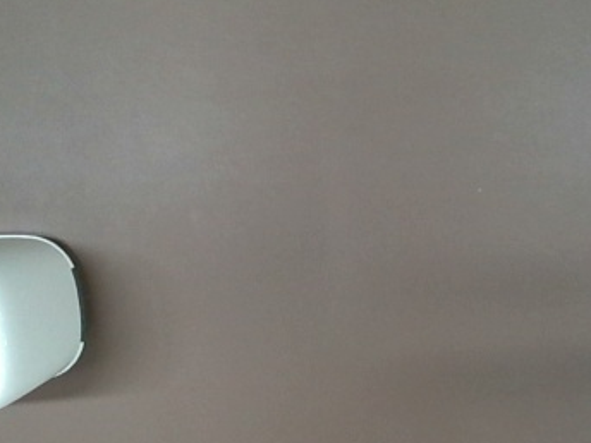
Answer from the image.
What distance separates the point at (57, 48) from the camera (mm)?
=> around 623 mm
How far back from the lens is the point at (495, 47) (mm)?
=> around 609 mm
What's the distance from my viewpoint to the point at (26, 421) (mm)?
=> around 634 mm
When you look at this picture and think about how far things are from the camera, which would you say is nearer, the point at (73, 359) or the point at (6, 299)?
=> the point at (6, 299)
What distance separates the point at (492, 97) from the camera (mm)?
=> around 610 mm
